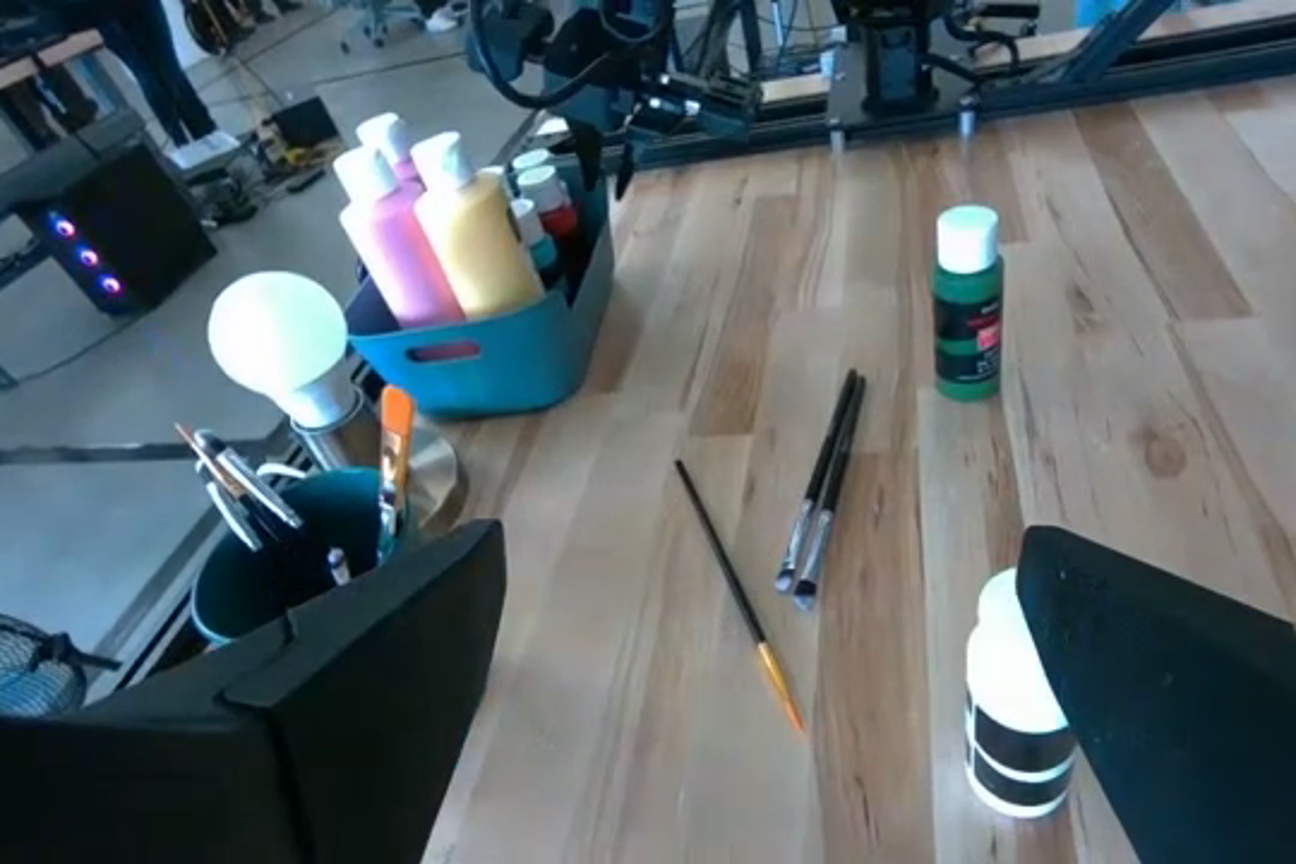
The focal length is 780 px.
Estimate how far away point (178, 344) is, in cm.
275.0
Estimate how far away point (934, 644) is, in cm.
31.3
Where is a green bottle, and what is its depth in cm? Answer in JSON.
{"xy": [970, 272], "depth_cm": 36.3}
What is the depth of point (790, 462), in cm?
41.0
